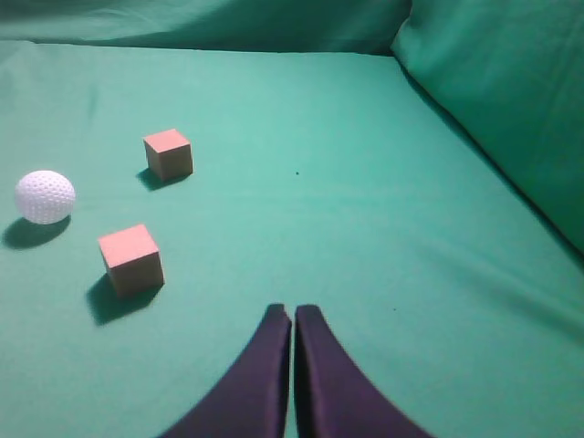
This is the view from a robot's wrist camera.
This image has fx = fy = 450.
1. Determine the distance from the surface at (459,139) to the ball near (45,195). (Unit: meters)
about 0.394 metres
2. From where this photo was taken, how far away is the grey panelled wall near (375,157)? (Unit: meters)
No grey panelled wall in view, so I can't say.
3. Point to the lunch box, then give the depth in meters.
I can't find the lunch box in this picture.
